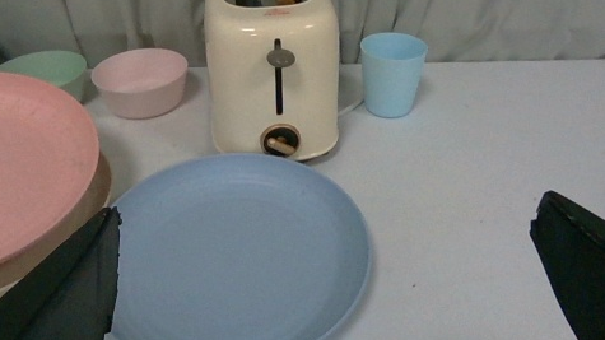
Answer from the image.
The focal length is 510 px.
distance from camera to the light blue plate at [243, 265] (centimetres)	41.1
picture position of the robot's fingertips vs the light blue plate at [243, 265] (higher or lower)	higher
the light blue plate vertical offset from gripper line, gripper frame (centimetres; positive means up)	-25.5
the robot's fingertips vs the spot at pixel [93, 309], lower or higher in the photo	higher
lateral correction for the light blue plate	left
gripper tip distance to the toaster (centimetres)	35.1
